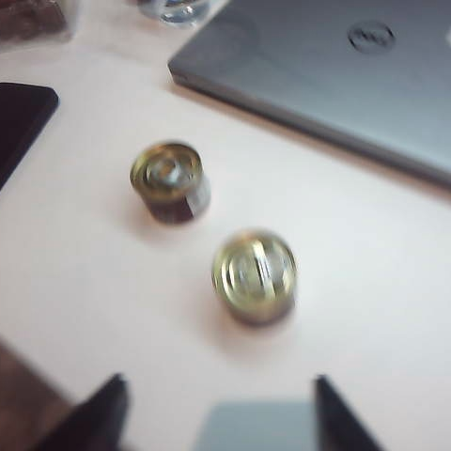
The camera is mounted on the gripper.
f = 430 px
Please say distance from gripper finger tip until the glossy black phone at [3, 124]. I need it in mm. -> Approx. 421 millimetres
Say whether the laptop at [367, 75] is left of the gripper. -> No
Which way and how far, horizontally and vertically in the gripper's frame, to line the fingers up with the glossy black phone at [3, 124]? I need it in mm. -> 248 millimetres left, 53 millimetres down
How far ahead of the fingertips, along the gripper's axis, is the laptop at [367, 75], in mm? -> Approx. 331 millimetres
